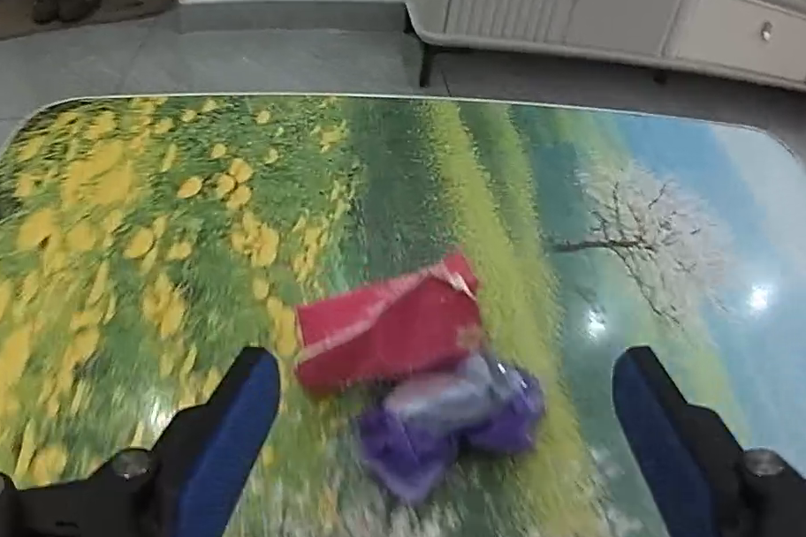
Input: When the red packet seen at (413,323) is pulled away from the pale tree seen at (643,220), which side of the red packet seen at (413,323) goes last, right or left?
Output: right
Input: Pushing it toward the image centre, which direction does the pale tree go: right or left?
Output: left
Input: After a quarter turn clockwise of the image, which of the pale tree or the red packet seen at (413,323) lies closer to the left edge?
Output: the red packet
